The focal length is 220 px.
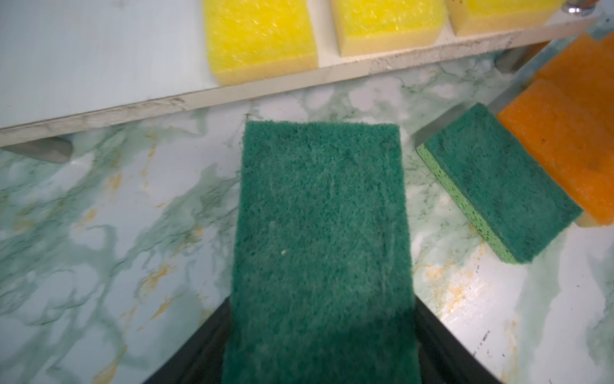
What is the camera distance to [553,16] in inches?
5.78

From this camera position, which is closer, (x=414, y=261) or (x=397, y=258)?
(x=397, y=258)

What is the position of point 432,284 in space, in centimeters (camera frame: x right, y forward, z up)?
(10.3, 17.5, -7.0)

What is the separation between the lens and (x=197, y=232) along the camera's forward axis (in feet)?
0.645

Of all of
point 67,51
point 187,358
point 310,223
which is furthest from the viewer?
point 67,51

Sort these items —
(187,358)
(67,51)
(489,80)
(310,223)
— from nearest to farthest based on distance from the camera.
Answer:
1. (187,358)
2. (310,223)
3. (67,51)
4. (489,80)

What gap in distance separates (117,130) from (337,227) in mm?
251

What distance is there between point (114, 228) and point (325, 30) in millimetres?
234

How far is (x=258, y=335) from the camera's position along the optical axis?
0.266ft

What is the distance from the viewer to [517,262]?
0.525 ft

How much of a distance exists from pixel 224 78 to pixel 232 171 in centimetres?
8.4

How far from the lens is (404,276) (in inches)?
3.21

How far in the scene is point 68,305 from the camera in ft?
0.627

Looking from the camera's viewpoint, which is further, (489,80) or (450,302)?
(489,80)

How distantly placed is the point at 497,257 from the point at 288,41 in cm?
22.6

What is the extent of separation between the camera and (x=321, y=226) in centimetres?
8.6

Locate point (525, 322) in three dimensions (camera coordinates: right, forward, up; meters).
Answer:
(0.172, 0.164, -0.096)

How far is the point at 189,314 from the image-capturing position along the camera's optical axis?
18.3 centimetres

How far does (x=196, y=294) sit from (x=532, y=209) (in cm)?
27.6

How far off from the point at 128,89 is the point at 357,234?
17.7 centimetres

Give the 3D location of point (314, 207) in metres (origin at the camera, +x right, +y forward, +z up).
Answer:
(0.004, 0.087, -0.005)

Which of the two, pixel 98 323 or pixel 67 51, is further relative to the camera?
pixel 98 323

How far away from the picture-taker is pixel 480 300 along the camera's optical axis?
17.0cm
